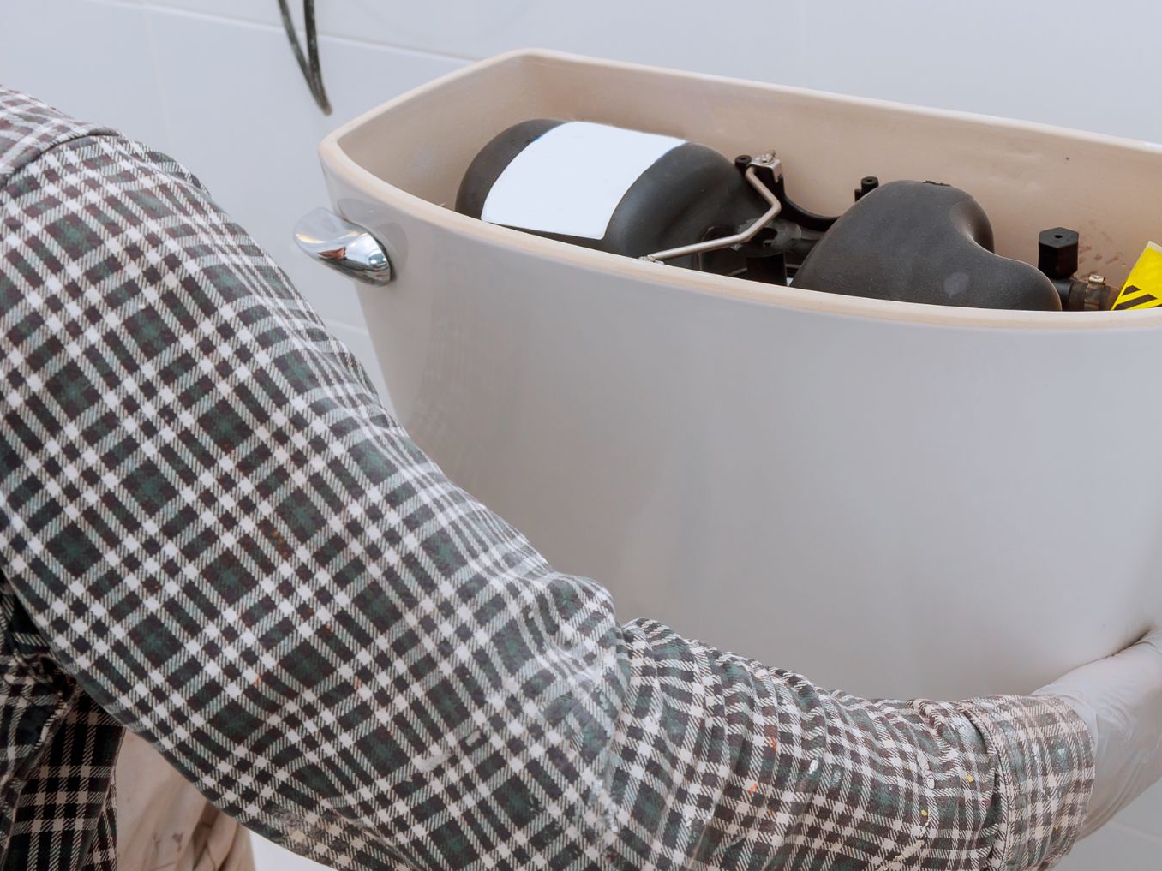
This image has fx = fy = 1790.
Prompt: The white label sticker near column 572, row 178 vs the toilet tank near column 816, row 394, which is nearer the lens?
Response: toilet tank

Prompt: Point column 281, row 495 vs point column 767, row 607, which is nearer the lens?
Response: point column 281, row 495

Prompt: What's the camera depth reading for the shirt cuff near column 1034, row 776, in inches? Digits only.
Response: 32.2

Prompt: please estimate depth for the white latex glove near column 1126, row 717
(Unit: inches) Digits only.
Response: 34.6

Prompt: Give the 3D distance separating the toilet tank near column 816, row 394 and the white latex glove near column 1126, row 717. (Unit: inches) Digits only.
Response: 8.9

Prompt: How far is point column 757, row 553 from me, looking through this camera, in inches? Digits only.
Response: 35.7

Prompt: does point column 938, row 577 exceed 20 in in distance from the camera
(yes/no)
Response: Yes.

